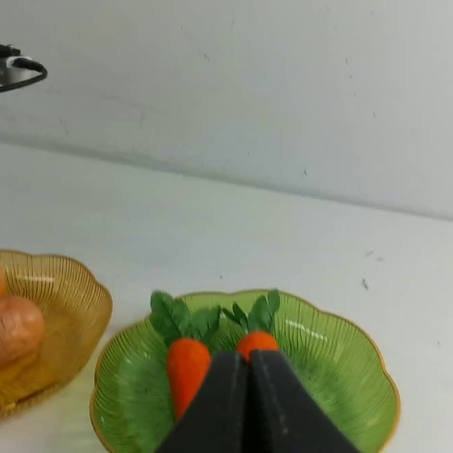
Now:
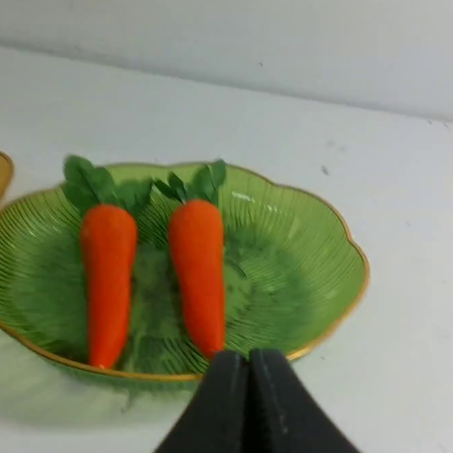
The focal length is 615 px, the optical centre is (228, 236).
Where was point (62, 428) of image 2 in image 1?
out of view
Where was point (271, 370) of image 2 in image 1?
on the gripper
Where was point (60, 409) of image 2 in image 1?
out of view
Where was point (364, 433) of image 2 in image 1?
out of view
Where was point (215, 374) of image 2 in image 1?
on the gripper
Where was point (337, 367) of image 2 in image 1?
out of view
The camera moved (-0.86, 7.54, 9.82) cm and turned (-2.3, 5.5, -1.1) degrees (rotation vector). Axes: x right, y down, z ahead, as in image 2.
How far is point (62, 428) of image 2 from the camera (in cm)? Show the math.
In image 1: out of view, so can't triangulate
Depth ≈ 25.8 cm
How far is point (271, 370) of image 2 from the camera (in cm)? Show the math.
In image 1: it moves with the camera, so can't triangulate
Depth ≈ 10.5 cm
